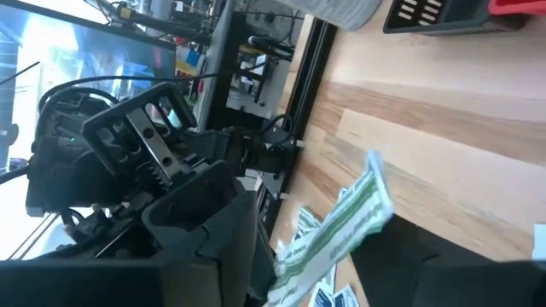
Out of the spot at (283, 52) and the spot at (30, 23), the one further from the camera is the spot at (283, 52).
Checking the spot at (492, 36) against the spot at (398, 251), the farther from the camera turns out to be the spot at (492, 36).
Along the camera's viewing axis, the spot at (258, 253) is 5.2in out.
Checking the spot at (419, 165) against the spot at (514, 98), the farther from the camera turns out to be the spot at (419, 165).
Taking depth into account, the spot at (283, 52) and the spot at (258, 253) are 56.2in apart.
